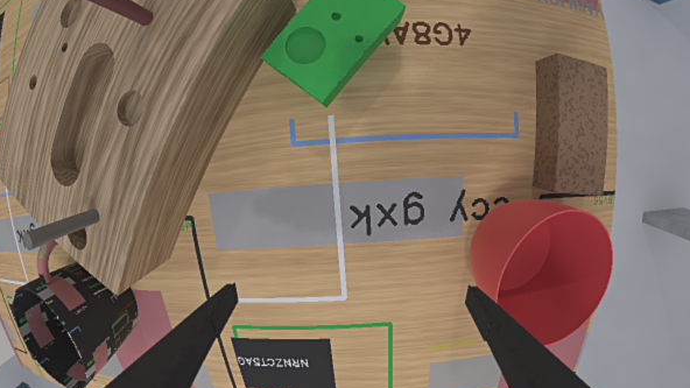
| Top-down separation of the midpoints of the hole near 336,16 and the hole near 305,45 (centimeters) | 2.5 |
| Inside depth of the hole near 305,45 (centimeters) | 0.3 |
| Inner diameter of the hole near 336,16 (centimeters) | 0.6 |
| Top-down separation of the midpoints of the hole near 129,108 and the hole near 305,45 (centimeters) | 9.5 |
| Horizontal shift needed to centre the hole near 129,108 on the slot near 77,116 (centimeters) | 4.6 |
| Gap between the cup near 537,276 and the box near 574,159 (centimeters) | 0.7 |
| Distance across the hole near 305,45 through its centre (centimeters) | 2.4 |
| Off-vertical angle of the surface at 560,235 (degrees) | 14 |
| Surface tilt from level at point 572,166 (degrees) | 0 |
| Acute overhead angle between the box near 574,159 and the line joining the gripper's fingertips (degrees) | 90 |
